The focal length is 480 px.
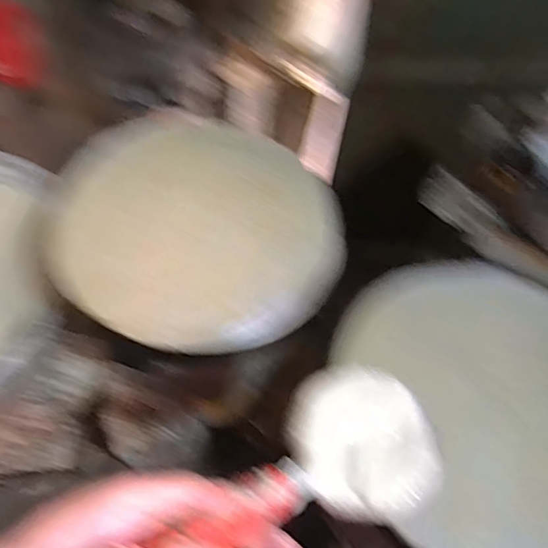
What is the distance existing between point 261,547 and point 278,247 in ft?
1.518

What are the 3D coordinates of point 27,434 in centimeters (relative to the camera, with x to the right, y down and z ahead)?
(-45.6, 29.7, 88.7)

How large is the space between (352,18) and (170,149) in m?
1.146

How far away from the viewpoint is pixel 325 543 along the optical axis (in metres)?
0.963

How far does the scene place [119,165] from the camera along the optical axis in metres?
0.766

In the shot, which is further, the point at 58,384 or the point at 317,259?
the point at 58,384

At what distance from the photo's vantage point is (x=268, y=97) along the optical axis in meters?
1.807

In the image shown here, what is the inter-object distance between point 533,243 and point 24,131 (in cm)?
208.6

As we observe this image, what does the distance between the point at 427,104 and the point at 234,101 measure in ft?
2.368

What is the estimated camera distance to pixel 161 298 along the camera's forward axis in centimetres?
67.5

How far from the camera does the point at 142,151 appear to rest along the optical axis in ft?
2.566

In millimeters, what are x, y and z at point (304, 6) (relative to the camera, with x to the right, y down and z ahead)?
(105, -913, 1640)

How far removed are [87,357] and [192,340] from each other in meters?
0.366

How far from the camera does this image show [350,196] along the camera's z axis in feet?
4.763

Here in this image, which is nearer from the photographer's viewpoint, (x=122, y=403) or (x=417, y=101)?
(x=122, y=403)

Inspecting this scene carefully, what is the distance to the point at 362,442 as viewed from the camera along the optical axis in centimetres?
36.0

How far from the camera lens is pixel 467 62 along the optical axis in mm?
1241

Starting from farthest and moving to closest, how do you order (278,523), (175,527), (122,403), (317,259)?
(122,403)
(317,259)
(278,523)
(175,527)

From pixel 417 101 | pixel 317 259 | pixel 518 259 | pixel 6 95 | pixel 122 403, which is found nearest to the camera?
pixel 317 259

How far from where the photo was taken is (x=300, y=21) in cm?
166.7

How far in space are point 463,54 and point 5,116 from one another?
5.895 feet

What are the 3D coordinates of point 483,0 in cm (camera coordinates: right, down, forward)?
(51.3, -66.9, 117.5)

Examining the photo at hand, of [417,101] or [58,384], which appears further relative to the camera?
[417,101]
